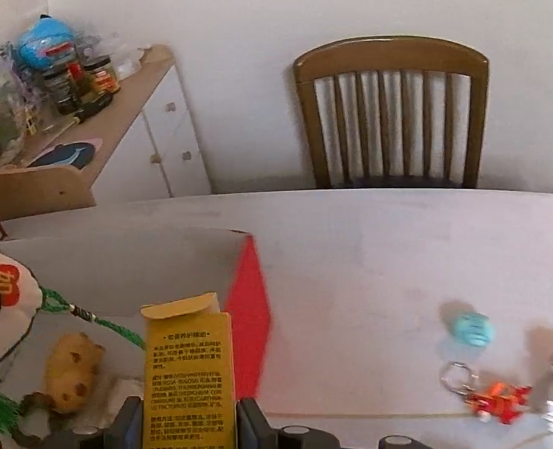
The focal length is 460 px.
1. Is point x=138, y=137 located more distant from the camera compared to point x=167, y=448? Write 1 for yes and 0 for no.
1
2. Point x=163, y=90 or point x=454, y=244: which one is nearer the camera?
point x=454, y=244
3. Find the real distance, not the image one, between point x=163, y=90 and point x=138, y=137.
211 millimeters
